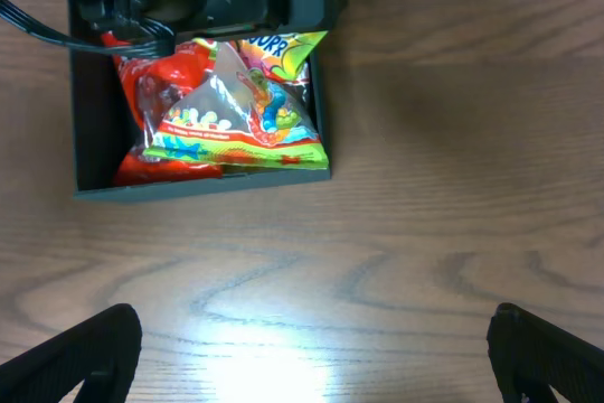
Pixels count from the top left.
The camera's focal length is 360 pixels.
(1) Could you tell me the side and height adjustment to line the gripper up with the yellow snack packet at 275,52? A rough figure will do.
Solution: left by 3 cm, then up by 6 cm
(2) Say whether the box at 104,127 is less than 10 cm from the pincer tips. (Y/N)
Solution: N
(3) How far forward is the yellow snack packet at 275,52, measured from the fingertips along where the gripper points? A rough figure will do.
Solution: about 23 cm
